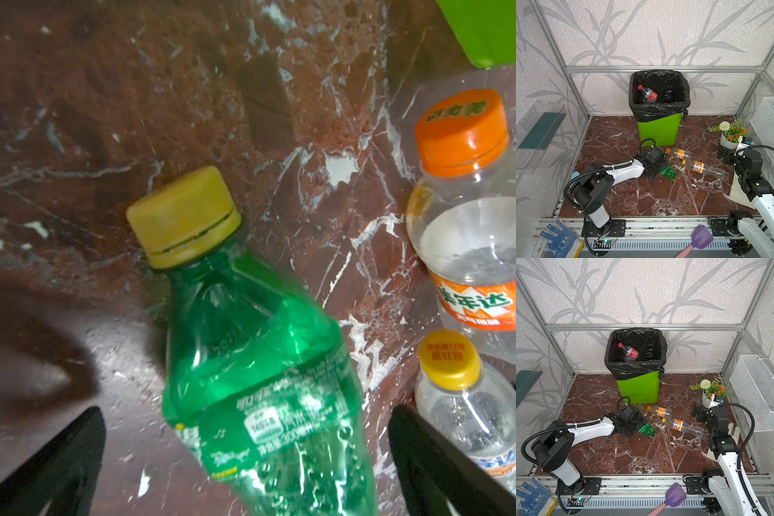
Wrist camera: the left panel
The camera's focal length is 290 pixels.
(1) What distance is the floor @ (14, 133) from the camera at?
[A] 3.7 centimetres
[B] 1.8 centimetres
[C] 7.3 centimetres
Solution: C
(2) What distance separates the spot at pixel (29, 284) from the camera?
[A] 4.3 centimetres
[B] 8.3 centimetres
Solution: B
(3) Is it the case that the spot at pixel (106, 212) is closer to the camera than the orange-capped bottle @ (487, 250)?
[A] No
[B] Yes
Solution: B
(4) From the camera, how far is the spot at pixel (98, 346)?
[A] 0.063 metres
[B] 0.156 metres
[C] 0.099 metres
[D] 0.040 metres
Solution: C
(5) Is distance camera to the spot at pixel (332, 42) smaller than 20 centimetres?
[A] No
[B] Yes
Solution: B
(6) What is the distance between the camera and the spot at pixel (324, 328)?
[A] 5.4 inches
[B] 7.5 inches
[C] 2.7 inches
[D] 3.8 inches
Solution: D
